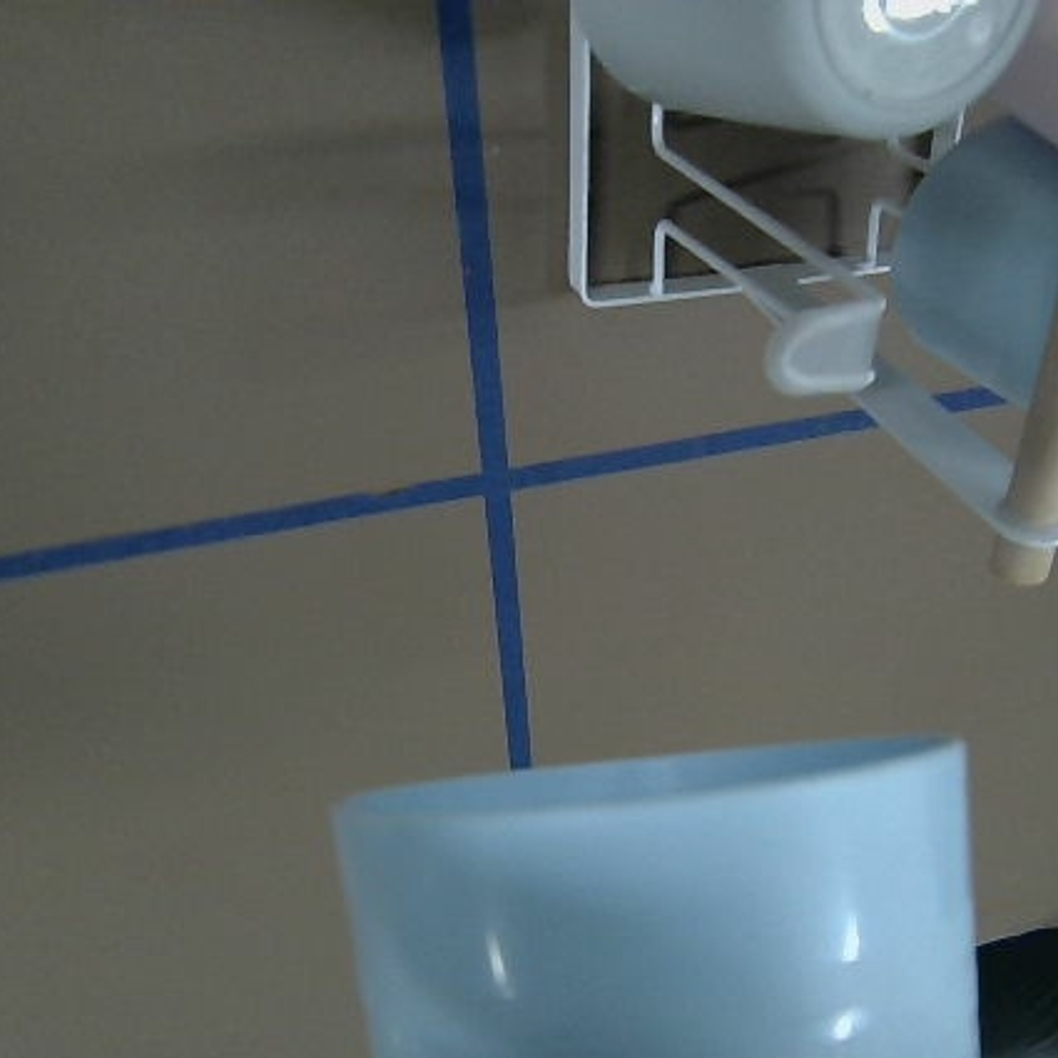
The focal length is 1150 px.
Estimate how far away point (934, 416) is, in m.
0.308
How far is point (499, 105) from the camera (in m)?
0.344
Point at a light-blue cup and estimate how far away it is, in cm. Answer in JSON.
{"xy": [685, 972], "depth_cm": 9.6}
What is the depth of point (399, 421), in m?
0.395
